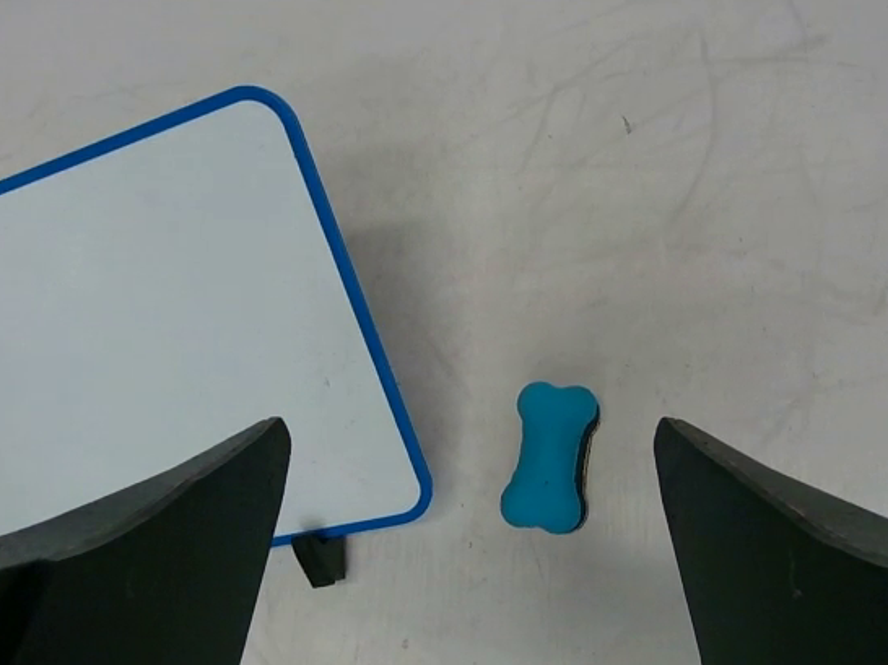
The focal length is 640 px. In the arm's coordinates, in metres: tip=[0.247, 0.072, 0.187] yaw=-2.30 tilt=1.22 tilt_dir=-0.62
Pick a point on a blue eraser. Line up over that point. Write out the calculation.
Blue eraser: pixel (544, 498)
Going straight down, the gripper lands at: (579, 504)
Offset right in the image ≈ -0.016 m
Offset up in the image ≈ 0.003 m
Image right, in the arm's axes = (cos(yaw), sin(yaw)) = (cos(-2.30), sin(-2.30)) = (-0.666, -0.746)
Image up, in the arm's axes = (-sin(yaw), cos(yaw)) = (0.746, -0.666)
Move = offset right × image right + offset up × image up = -0.016 × (-0.666, -0.746) + 0.003 × (0.746, -0.666) = (0.013, 0.010) m
Target = tip + move = (0.247, 0.072) + (0.013, 0.010) = (0.260, 0.082) m
Distance to move = √(0.013² + 0.010²) = 0.016 m
Lined up before moving (within 0.02 m)? 0.016 < 0.02, so yes
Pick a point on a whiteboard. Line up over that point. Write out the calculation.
Whiteboard: pixel (156, 295)
Going straight down, the gripper lands at: (579, 504)
Offset right in the image ≈ -0.181 m
Offset up in the image ≈ 0.094 m
Image right, in the arm's axes = (cos(yaw), sin(yaw)) = (cos(-2.30), sin(-2.30)) = (-0.666, -0.746)
Image up, in the arm's axes = (-sin(yaw), cos(yaw)) = (0.746, -0.666)
Move = offset right × image right + offset up × image up = -0.181 × (-0.666, -0.746) + 0.094 × (0.746, -0.666) = (0.191, 0.072) m
Target = tip + move = (0.247, 0.072) + (0.191, 0.072) = (0.438, 0.144) m
Distance to move = √(0.191² + 0.072²) = 0.204 m
Lined up before moving (within 0.02 m)? 0.204 ≥ 0.02, so no
